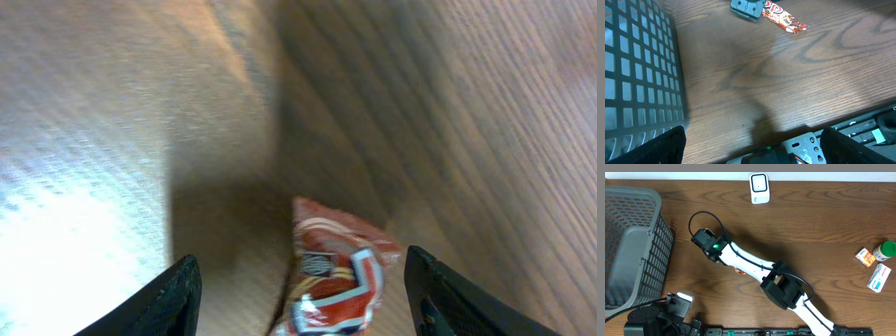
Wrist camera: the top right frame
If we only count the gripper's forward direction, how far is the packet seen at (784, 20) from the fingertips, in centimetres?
Around 35.0 centimetres
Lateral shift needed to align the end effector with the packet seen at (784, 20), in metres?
Right 0.087 metres
